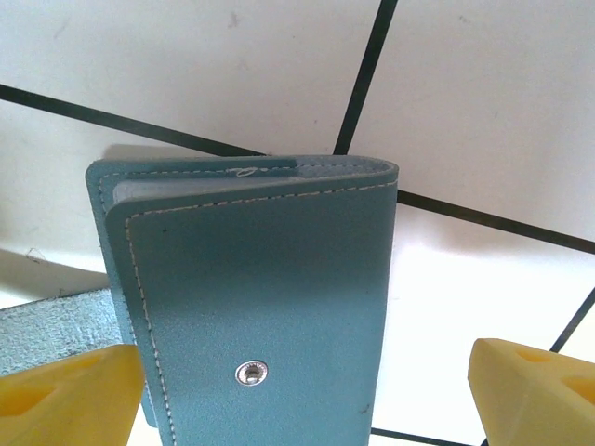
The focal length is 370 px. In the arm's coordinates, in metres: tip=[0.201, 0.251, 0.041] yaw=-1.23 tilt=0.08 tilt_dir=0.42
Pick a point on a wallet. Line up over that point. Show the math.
Wallet: pixel (248, 262)
Where the gripper would land: (305, 342)
Offset right in the image ≈ -0.013 m
Offset up in the image ≈ 0.026 m
Image right, in the arm's axes = (cos(yaw), sin(yaw)) = (cos(-1.23), sin(-1.23)) = (0.334, -0.942)
Image up, in the arm's axes = (-sin(yaw), cos(yaw)) = (0.942, 0.334)
Move = offset right * image right + offset up * image up = -0.013 * (0.334, -0.942) + 0.026 * (0.942, 0.334) = (0.020, 0.021) m
Goal = tip + move = (0.201, 0.251) + (0.020, 0.021) = (0.221, 0.272) m
Distance to move = sqrt(0.020^2 + 0.021^2) = 0.029 m
Lined up already (within 0.02 m)? 0.029 >= 0.02, so no
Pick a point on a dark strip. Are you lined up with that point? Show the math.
Dark strip: pixel (378, 42)
Where the gripper would land: (305, 342)
Offset right in the image ≈ 0.020 m
Offset up in the image ≈ 0.075 m
Image right, in the arm's axes = (cos(yaw), sin(yaw)) = (cos(-1.23), sin(-1.23)) = (0.334, -0.942)
Image up, in the arm's axes = (-sin(yaw), cos(yaw)) = (0.942, 0.334)
Move = offset right * image right + offset up * image up = 0.020 * (0.334, -0.942) + 0.075 * (0.942, 0.334) = (0.077, 0.006) m
Goal = tip + move = (0.201, 0.251) + (0.077, 0.006) = (0.278, 0.257) m
Distance to move = sqrt(0.077^2 + 0.006^2) = 0.077 m
Lined up (within 0.02 m)? 0.077 >= 0.02, so no
